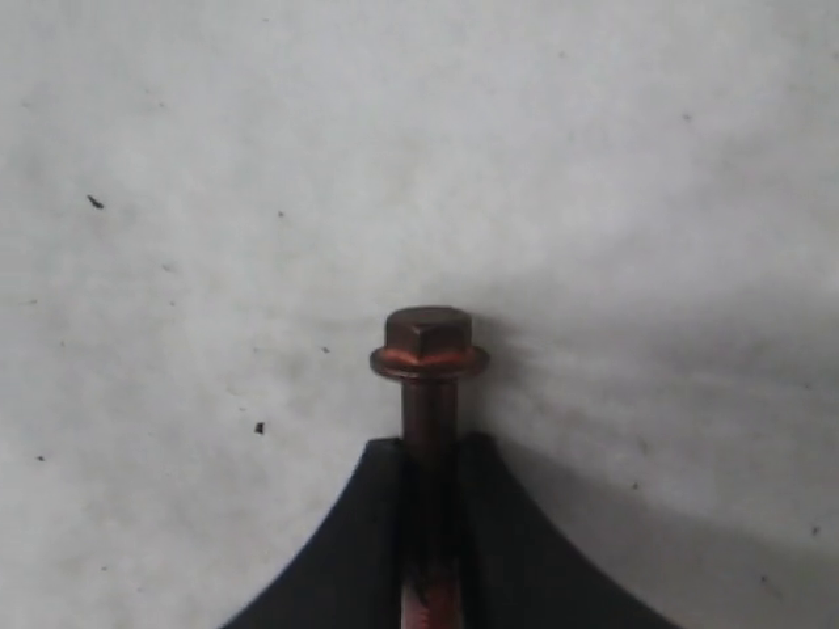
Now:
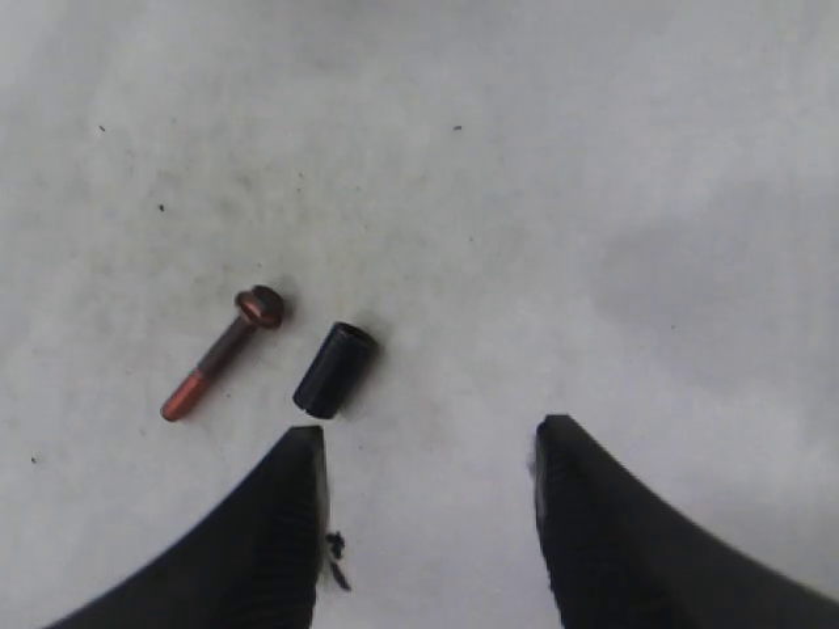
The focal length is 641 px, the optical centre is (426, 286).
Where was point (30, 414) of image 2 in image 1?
out of view
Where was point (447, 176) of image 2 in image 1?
out of view
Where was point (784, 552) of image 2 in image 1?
out of view
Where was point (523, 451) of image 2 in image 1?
out of view
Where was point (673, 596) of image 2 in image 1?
on the gripper
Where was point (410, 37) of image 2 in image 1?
out of view
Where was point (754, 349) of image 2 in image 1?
out of view
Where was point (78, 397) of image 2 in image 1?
out of view
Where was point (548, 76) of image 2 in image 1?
out of view
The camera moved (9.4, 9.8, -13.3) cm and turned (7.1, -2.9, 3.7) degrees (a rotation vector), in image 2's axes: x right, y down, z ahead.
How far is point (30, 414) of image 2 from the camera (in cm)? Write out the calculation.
In image 1: out of view, so can't triangulate
Depth: about 28.2 cm
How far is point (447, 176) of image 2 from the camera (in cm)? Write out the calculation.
In image 1: out of view, so can't triangulate
Depth: about 22.0 cm
